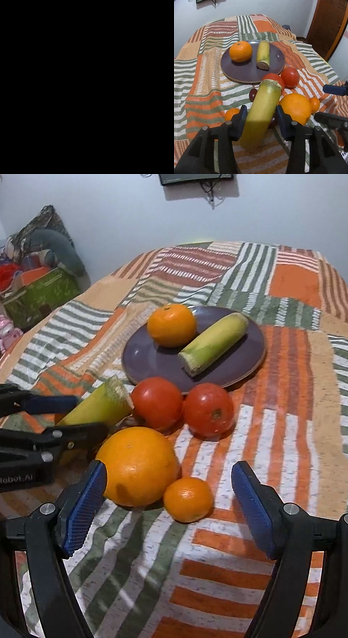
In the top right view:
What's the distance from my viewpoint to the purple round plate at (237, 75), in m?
0.198

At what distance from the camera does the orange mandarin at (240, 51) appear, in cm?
19.5

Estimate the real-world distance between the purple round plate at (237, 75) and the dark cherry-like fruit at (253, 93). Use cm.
7.1

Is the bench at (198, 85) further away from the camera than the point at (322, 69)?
No.

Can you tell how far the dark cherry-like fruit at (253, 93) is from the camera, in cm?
16.1

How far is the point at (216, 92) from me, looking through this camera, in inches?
6.4

